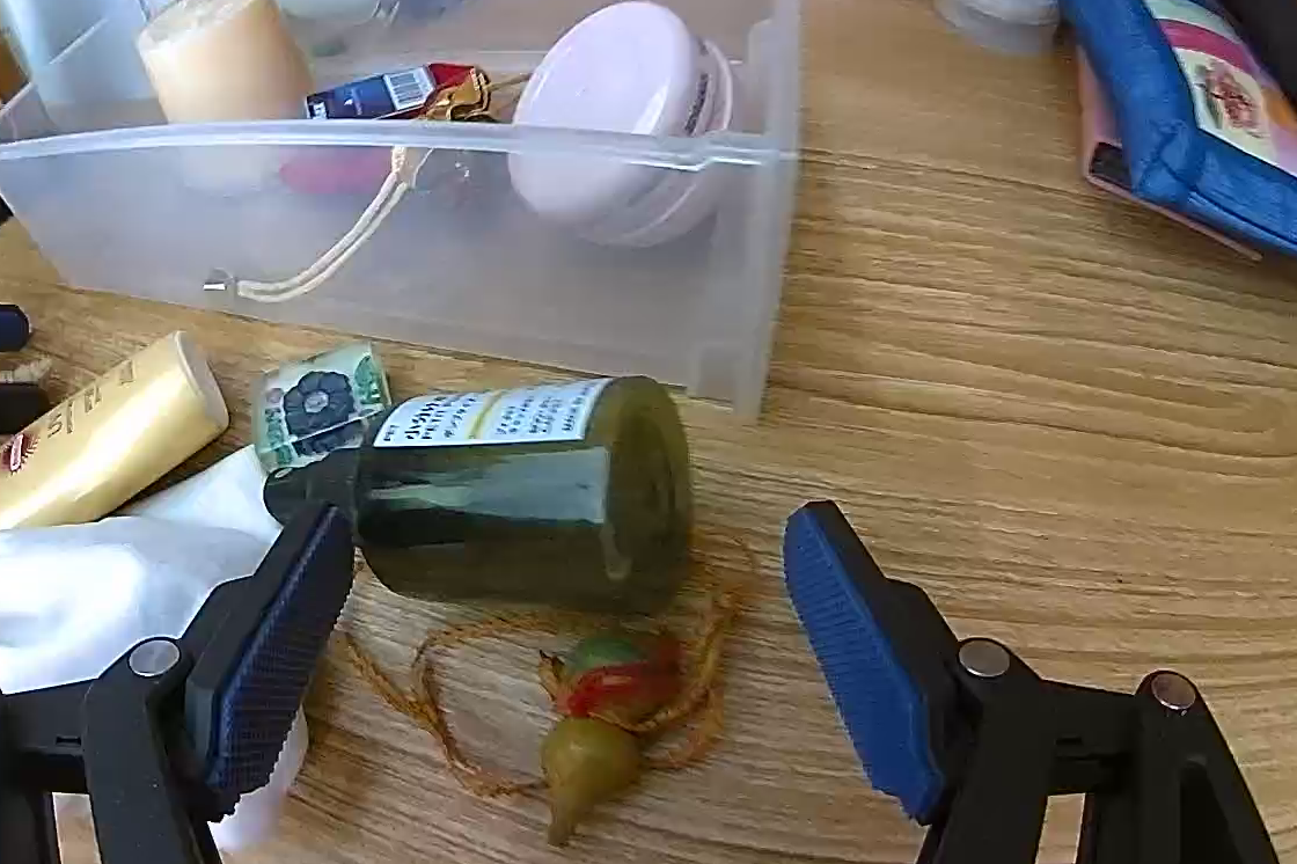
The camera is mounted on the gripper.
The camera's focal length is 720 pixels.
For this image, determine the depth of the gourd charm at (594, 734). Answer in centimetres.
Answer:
10.8
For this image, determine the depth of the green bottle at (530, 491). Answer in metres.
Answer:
0.108
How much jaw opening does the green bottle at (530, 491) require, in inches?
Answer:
1.4
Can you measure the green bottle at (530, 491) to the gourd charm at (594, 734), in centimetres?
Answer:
4.5
